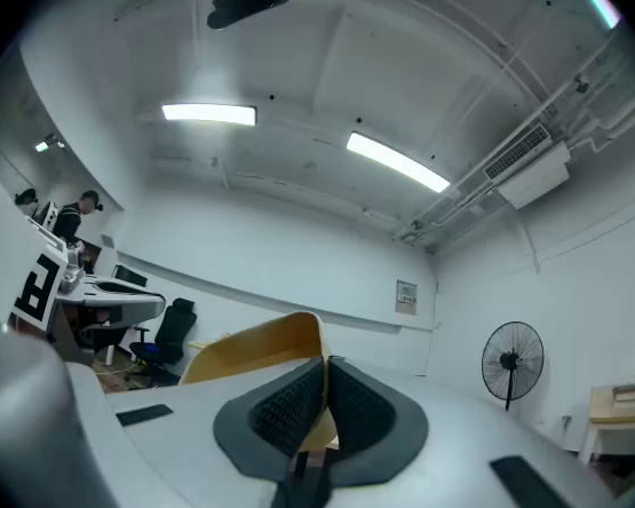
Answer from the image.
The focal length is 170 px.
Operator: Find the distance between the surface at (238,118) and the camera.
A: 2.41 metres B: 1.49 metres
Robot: B
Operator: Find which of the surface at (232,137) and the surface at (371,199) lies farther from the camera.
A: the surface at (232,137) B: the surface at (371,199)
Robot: B
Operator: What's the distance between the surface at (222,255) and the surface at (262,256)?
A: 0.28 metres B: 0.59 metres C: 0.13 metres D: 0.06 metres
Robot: B
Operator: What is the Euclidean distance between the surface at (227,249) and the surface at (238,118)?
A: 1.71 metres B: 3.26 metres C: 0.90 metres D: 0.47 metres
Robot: A
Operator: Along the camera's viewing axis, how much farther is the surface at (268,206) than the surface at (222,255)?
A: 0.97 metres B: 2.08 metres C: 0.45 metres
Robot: C
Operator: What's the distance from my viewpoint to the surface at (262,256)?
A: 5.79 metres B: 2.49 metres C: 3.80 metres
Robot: B
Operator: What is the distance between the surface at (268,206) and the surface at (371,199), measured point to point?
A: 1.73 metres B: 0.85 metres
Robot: A
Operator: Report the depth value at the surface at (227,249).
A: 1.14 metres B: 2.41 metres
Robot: B
